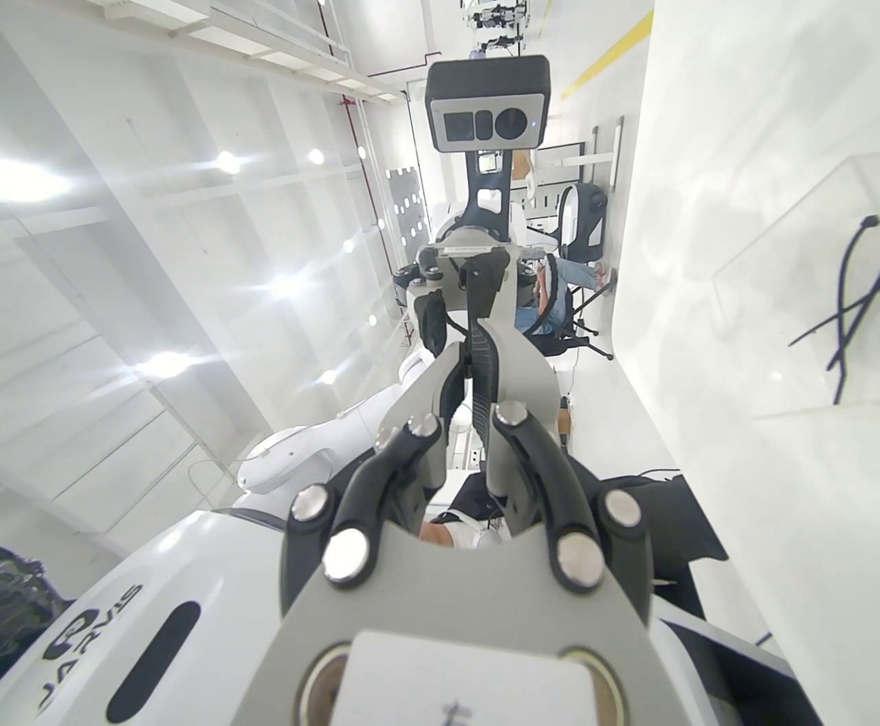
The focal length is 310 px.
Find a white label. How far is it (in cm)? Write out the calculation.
Position in the image: (399, 679)
Edge pixels: (344, 678), (590, 678)
Size in the image = 590 - 344 = 246 px
Actual size ≈ 3.5 cm
Depth = focal length · actual size / size in the image = 310 · 3.5 / 246 = 4.4 cm
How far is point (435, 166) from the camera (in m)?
5.913
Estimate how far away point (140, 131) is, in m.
2.990
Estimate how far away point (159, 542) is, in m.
0.351
